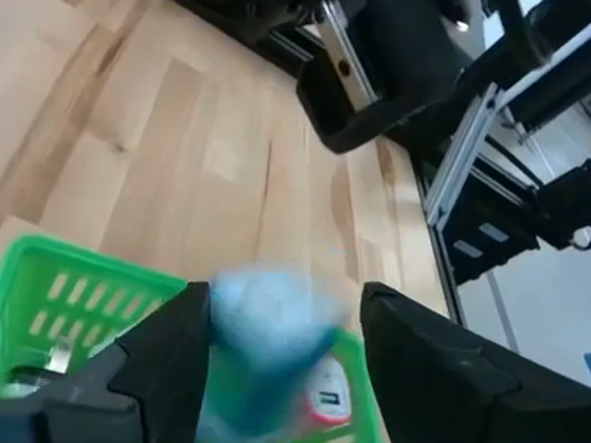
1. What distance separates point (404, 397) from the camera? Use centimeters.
8.5 centimeters
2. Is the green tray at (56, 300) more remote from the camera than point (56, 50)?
no
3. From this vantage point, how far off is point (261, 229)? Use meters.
0.303 meters
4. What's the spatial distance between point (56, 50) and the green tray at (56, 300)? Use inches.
7.5 inches
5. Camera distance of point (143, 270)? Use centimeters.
16.3 centimeters
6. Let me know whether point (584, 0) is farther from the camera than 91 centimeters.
no
